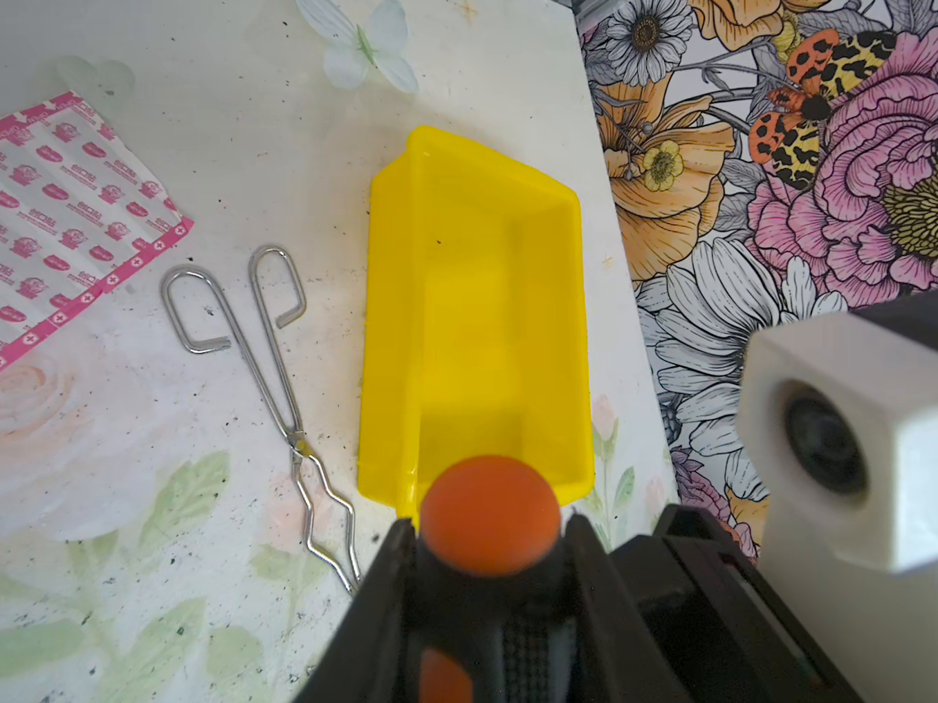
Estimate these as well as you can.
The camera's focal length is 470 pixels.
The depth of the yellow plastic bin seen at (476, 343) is 0.41 metres.
